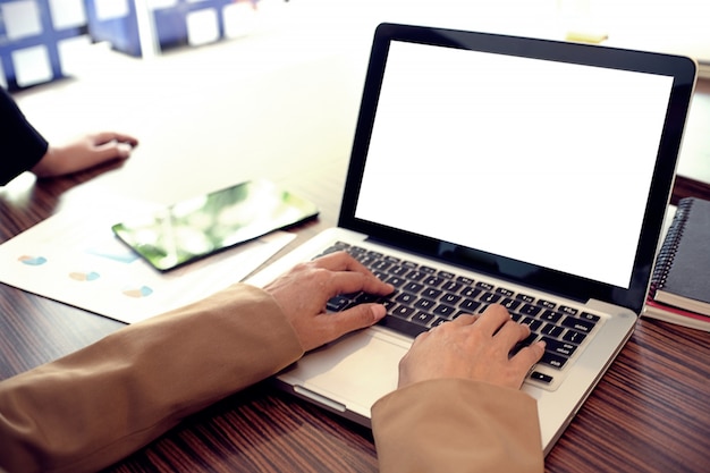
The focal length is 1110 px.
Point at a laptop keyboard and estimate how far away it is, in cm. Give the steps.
Pixel: (459, 298)
Edge pixels: (323, 253), (586, 337)
Span in the image = sqrt((586 - 323)^2 + (337 - 253)^2) = 276 px
Actual span: about 24.5 cm
Depth = focal length * actual span / span in the image = 1110 * 24.5 / 276 = 98.5 cm
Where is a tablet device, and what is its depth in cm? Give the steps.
Pixel: (212, 224)
Edge pixels: (124, 242), (312, 203)
Span in the image = sqrt((312 - 124)^2 + (242 - 203)^2) = 192 px
Actual span: about 20.3 cm
Depth = focal length * actual span / span in the image = 1110 * 20.3 / 192 = 117.4 cm
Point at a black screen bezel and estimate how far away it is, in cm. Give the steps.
Pixel: (530, 51)
Edge pixels: (356, 129), (673, 180)
Span in the image = sqrt((673 - 356)^2 + (180 - 129)^2) = 321 px
Actual span: about 28.6 cm
Depth = focal length * actual span / span in the image = 1110 * 28.6 / 321 = 98.9 cm
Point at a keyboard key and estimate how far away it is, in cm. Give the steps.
Pixel: (403, 326)
Edge pixels: (379, 321), (428, 329)
Span in the image = sqrt((428 - 379)^2 + (329 - 321)^2) = 50 px
Actual span: about 4.3 cm
Depth = focal length * actual span / span in the image = 1110 * 4.3 / 50 = 95.5 cm
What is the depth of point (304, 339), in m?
0.944
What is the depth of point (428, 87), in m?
1.060
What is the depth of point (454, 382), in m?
0.847
